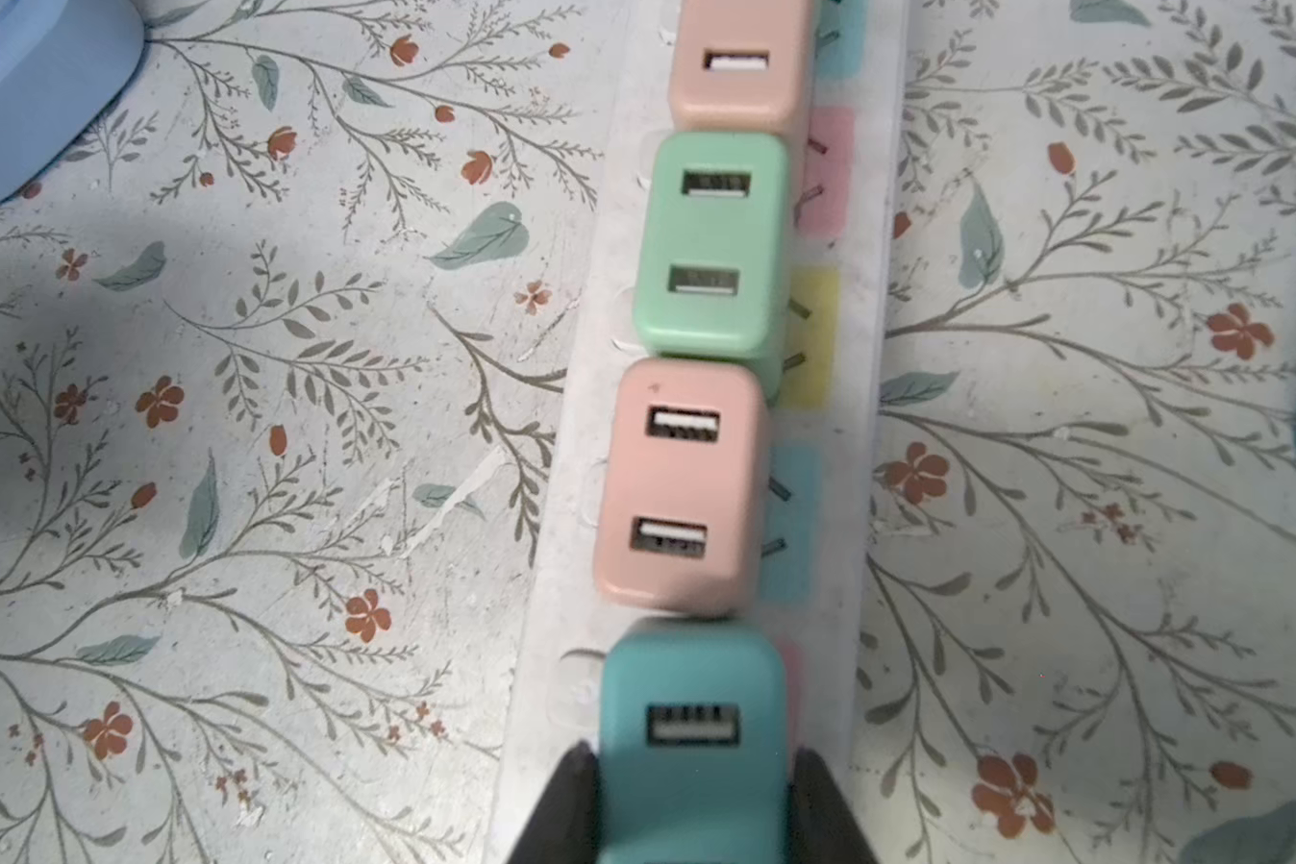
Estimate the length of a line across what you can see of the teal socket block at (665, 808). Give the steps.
Real size ≈ 2.4 cm
Edges: (601, 808), (785, 808)
Size in pixels = 785 - 601 = 184 px
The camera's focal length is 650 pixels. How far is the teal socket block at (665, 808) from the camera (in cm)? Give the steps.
Distance from the camera = focal length × real size / size in pixels = 650 × 2.4 / 184 = 8.5 cm
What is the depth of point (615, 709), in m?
0.09
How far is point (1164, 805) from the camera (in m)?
0.15
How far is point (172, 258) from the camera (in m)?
0.23
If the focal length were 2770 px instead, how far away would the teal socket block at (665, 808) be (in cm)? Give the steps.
Distance from the camera = focal length × real size / size in pixels = 2770 × 2.4 / 184 = 36.1 cm
